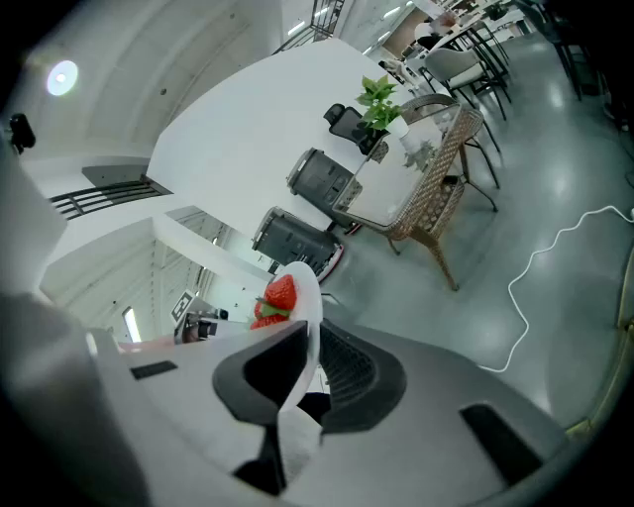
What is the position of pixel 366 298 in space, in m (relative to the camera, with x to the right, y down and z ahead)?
(0.415, 0.396, 1.202)

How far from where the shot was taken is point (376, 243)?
4.663 ft

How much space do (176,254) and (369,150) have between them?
15.375ft

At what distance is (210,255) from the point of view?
158.3 centimetres

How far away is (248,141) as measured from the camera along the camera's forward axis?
1786 mm

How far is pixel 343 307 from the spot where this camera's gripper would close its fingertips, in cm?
140.2

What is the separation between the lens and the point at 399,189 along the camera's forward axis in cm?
45.8

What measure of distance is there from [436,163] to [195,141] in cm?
298.8

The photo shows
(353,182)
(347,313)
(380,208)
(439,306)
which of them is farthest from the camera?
(347,313)

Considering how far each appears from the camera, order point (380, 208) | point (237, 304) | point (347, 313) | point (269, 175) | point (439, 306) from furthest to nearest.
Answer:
point (237, 304) > point (269, 175) > point (347, 313) > point (439, 306) > point (380, 208)

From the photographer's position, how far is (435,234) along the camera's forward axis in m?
0.568

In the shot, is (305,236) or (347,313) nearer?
(347,313)

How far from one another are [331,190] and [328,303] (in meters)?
1.275

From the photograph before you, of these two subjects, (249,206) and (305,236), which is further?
(249,206)

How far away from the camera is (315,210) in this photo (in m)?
2.321

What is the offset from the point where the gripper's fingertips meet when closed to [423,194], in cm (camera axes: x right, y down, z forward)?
(31.2, -21.7, 25.5)

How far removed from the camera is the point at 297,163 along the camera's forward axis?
1.538 meters

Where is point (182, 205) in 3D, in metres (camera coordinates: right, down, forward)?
(-2.343, -0.810, 2.039)

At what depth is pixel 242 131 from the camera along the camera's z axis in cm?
170.8

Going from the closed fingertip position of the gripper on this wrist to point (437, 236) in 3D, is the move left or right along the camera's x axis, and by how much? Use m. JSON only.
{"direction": "right", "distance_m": 0.553}

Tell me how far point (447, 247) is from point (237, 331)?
44.18 inches

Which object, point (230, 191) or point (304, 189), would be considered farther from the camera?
point (230, 191)

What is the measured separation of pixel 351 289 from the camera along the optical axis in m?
1.428

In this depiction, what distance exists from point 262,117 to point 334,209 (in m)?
2.038

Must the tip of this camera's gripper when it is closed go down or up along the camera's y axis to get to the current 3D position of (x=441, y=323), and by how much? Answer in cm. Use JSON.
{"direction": "down", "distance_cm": 32.7}

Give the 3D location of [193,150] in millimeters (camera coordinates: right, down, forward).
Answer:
(-1948, -1612, 1690)

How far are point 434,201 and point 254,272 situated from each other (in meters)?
1.878
